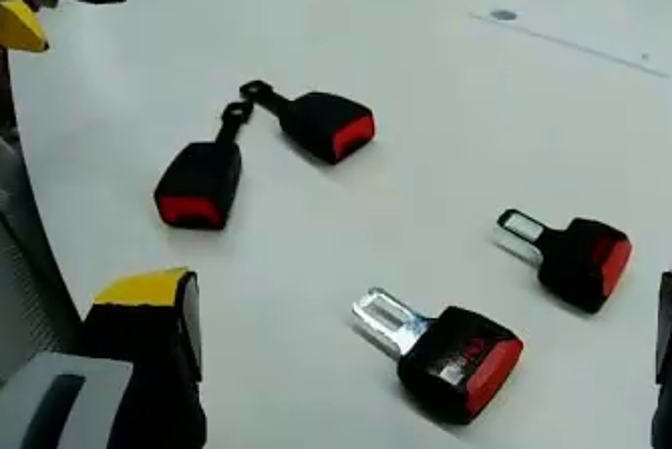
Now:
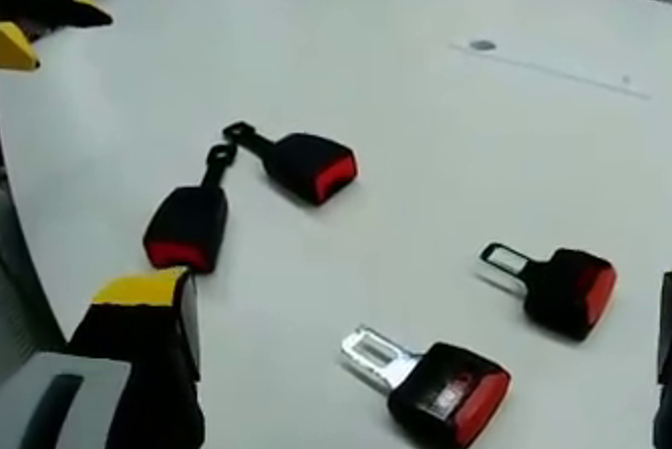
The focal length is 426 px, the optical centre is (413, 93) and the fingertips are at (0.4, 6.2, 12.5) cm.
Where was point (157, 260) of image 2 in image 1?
[168, 216]
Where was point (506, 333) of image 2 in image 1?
[519, 300]
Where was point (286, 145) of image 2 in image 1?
[304, 104]
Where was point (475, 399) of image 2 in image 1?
[487, 367]
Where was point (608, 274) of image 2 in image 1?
[623, 246]
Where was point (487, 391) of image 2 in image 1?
[499, 359]
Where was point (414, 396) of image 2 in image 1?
[425, 361]
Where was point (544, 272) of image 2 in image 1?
[559, 241]
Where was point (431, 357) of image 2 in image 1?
[443, 321]
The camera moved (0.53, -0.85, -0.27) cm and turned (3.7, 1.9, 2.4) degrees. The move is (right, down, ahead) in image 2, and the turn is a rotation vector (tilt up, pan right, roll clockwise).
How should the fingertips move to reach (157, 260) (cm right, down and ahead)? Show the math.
Same point in image 1: (168, 216)
Lens distortion: too large to triangulate
Depth ≈ 23.9 cm
Right of the camera ≈ -17.7 cm
Down from the camera ≈ 11.6 cm
From the fingertips = (right, down, depth) - fingertips = (-17.7, 11.6, 23.9) - (0.4, 6.2, 12.5) = (-18.1, 5.4, 11.4) cm
Would closing now pinch that exact spot? no
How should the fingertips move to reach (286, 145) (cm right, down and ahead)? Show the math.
Same point in image 1: (304, 104)
Lens distortion: small
With the camera's turn undone = (304, 104) rotated by (-3.7, -1.9, -2.4) degrees = (289, 137)
Parallax in y = 137 - 145 = -8 px, too small to triangulate
Depth ≈ 34.4 cm
Right of the camera ≈ -10.7 cm
Down from the camera ≈ 4.4 cm
From the fingertips = (right, down, depth) - fingertips = (-10.7, 4.4, 34.4) - (0.4, 6.2, 12.5) = (-11.1, -1.8, 21.9) cm
Would closing now pinch that exact spot? no
